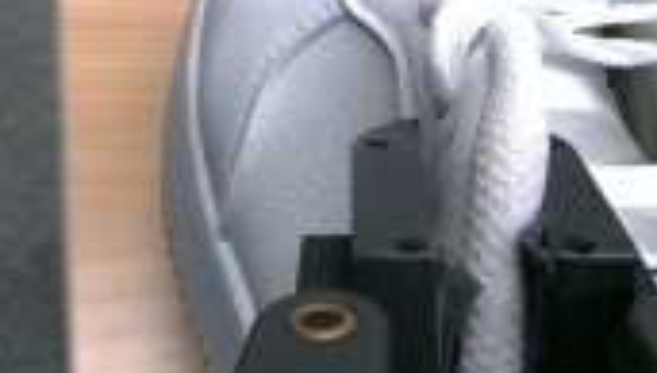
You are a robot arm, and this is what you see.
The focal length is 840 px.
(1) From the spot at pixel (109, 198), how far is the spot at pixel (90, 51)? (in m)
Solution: 0.050 m
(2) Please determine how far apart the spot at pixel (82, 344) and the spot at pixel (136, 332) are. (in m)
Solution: 0.013 m
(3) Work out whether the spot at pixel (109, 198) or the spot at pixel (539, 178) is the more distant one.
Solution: the spot at pixel (109, 198)
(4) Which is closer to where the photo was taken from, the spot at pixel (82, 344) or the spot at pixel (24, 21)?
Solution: the spot at pixel (82, 344)
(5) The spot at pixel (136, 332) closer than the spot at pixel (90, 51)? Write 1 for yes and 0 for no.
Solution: 1
